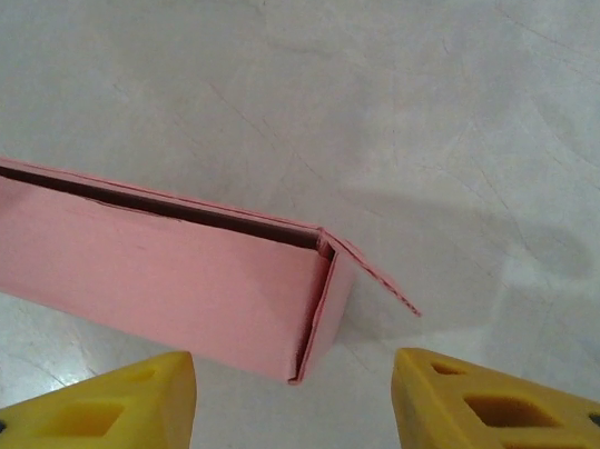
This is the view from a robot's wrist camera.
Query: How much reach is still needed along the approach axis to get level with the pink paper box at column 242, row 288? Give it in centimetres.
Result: 3.7 cm along the approach axis.
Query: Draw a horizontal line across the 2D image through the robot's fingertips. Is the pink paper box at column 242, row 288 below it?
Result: No.
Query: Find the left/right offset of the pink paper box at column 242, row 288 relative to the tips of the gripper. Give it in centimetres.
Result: It comes to 1.4 cm left.
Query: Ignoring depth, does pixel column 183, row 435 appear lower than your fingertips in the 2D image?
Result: Yes.
